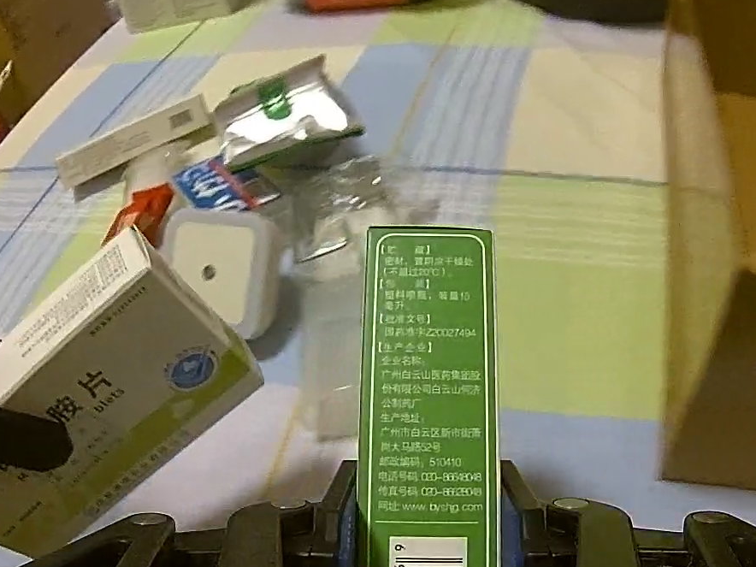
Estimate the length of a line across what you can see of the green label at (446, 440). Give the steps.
Real span ≈ 2.6 cm
Edges: (360, 440), (496, 440)
Span in pixels = 496 − 360 = 136 px
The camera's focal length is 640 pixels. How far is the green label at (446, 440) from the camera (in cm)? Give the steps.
Depth = focal length × real span / span in pixels = 640 × 2.6 / 136 = 12.2 cm
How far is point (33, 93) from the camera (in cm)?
108.5
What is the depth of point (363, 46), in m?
0.53
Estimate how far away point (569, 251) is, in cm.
35.2
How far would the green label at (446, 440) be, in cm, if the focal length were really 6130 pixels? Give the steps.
Depth = focal length × real span / span in pixels = 6130 × 2.6 / 136 = 117.2 cm
